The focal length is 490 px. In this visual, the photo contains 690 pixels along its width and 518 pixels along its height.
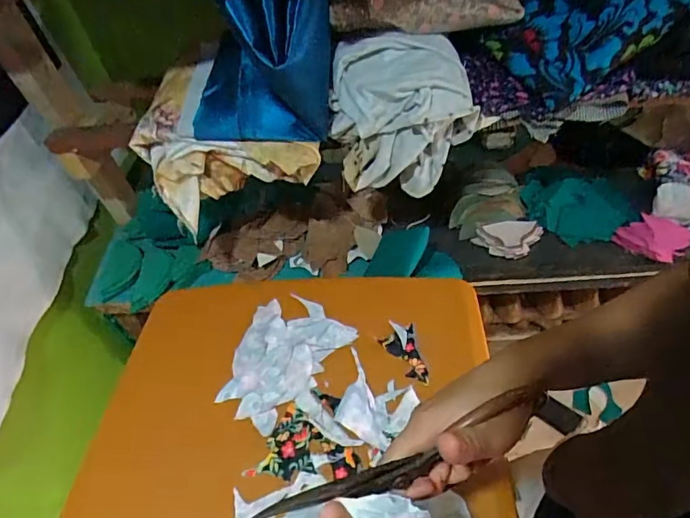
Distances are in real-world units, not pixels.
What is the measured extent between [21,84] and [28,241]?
0.256m

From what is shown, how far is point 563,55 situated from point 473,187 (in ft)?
0.945

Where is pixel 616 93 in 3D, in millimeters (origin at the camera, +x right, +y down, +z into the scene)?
(352, -214, 611)

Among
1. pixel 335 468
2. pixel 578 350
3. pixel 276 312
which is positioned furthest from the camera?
pixel 276 312

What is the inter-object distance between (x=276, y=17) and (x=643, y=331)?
538 millimetres

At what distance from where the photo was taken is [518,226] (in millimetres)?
796

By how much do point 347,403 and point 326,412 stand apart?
2.8cm

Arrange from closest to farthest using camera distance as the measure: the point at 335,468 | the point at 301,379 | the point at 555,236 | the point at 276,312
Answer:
the point at 335,468 → the point at 301,379 → the point at 276,312 → the point at 555,236

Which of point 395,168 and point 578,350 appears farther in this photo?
point 395,168

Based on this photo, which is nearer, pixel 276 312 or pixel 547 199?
pixel 276 312

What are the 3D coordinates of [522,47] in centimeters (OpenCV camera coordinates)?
(23.3, -27.6, 62.4)

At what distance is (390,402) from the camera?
0.571 m

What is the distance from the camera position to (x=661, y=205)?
0.769m

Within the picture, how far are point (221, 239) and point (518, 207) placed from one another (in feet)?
1.725

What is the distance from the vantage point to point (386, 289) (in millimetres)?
669

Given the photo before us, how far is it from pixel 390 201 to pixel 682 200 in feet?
1.551

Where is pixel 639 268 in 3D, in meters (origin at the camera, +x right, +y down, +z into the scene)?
(0.472, 0.016, 0.753)

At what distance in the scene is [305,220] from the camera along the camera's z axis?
91.7 cm

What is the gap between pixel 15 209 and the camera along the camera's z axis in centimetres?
83.4

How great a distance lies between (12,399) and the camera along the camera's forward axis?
813 mm

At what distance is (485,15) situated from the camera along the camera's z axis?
623 millimetres

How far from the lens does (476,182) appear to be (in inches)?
33.58

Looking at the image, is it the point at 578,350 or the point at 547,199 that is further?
the point at 547,199
